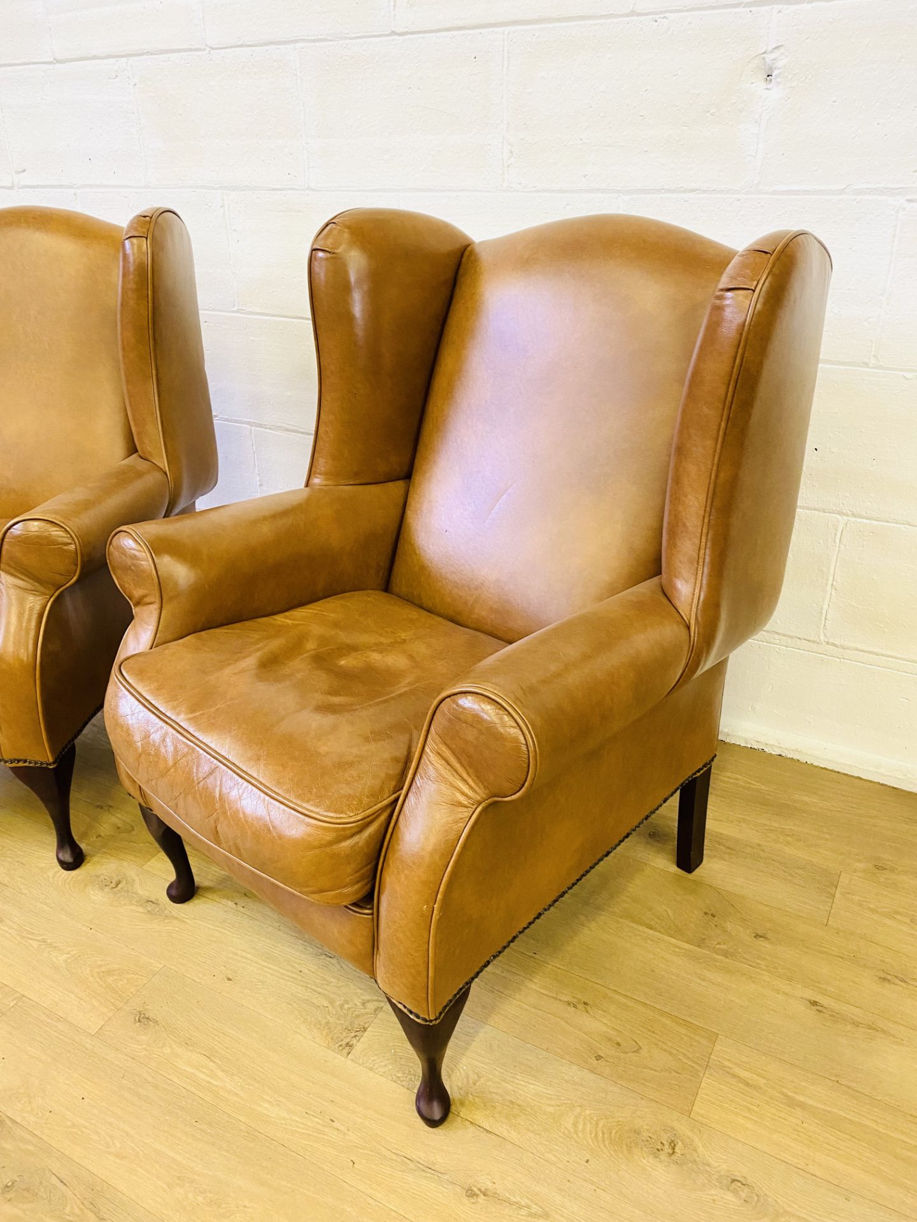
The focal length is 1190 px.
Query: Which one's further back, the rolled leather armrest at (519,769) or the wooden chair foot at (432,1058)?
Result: the wooden chair foot
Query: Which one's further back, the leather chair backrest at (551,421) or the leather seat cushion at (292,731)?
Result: the leather chair backrest
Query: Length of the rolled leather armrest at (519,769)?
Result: 58.6 centimeters or so.
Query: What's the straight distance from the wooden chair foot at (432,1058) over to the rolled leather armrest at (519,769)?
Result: The distance is about 47.3 centimeters.
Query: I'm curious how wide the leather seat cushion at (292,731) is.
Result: I'd estimate 51.3 centimeters.
